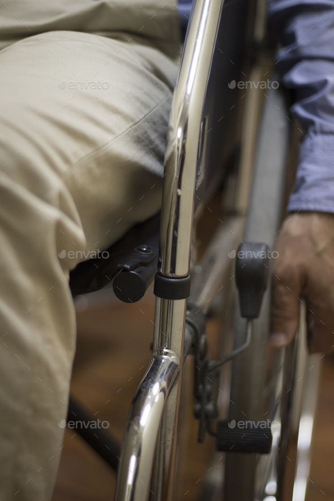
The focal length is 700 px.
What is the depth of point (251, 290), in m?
0.610
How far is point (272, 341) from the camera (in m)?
0.657
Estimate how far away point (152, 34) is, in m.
0.653
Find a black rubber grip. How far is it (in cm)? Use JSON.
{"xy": [251, 277], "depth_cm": 60.4}
